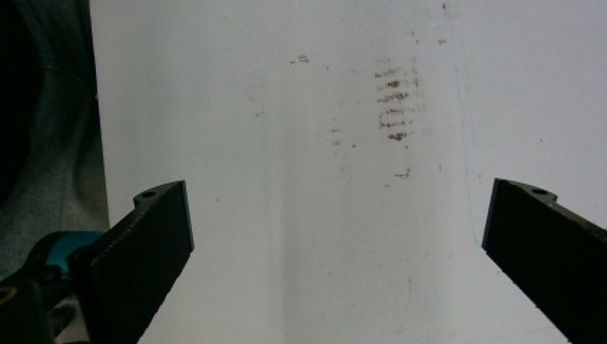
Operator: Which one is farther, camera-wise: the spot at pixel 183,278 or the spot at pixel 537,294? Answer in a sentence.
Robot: Of the spot at pixel 183,278 and the spot at pixel 537,294, the one with the larger depth is the spot at pixel 183,278.
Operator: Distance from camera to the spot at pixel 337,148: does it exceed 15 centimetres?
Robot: yep
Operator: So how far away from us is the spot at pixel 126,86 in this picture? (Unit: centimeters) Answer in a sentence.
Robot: In this image, the depth of the spot at pixel 126,86 is roughly 24.4 centimetres.
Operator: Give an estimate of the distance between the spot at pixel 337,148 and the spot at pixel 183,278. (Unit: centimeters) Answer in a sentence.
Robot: The spot at pixel 337,148 and the spot at pixel 183,278 are 16.3 centimetres apart.
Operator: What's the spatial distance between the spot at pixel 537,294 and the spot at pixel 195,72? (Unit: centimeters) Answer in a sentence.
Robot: A straight line from the spot at pixel 537,294 to the spot at pixel 195,72 would be 25.1 centimetres long.
